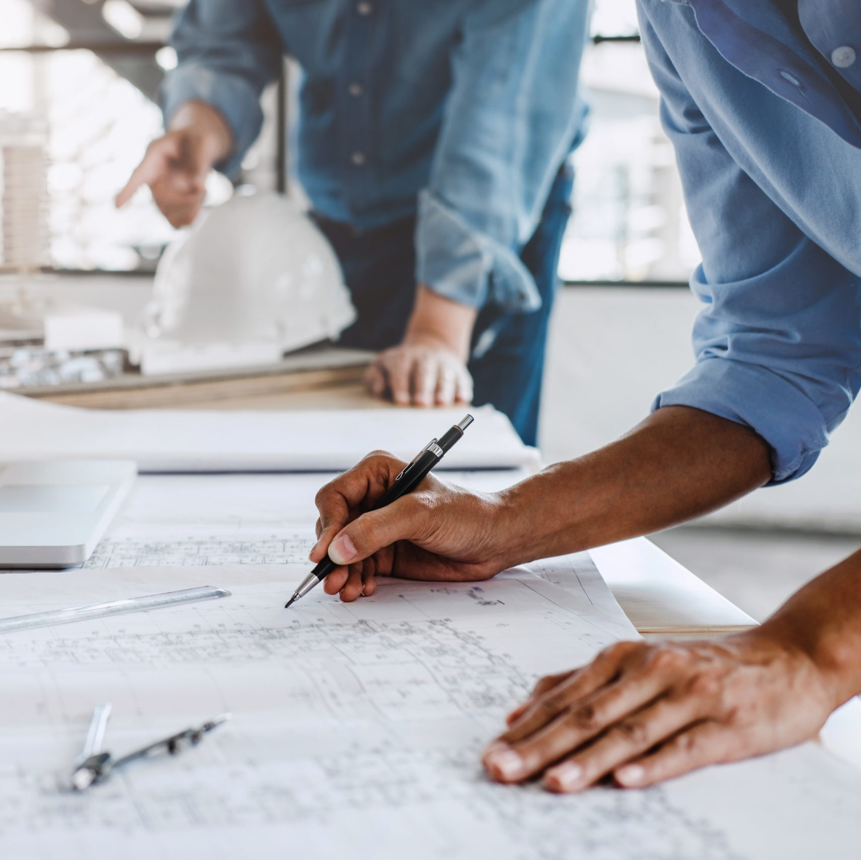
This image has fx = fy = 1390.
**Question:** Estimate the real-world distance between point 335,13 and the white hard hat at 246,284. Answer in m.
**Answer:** ~0.7 meters

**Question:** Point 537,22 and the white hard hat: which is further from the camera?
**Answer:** It would be point 537,22.

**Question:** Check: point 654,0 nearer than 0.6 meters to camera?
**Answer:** No

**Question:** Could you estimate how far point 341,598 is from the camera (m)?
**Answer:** Around 0.9 meters.

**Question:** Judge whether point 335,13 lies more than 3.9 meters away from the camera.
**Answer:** No

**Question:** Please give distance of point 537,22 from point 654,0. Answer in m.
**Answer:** They're about 1.0 meters apart.

